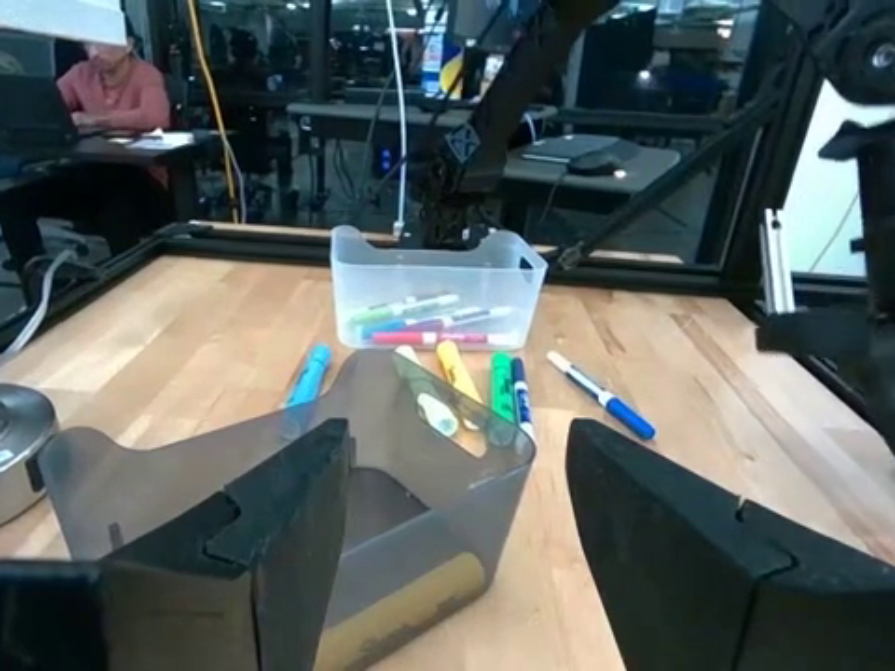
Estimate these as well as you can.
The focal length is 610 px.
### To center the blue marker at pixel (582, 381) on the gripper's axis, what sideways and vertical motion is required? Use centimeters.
right: 14.4 cm, then down: 14.6 cm

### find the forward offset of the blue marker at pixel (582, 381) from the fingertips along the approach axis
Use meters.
about 0.362 m

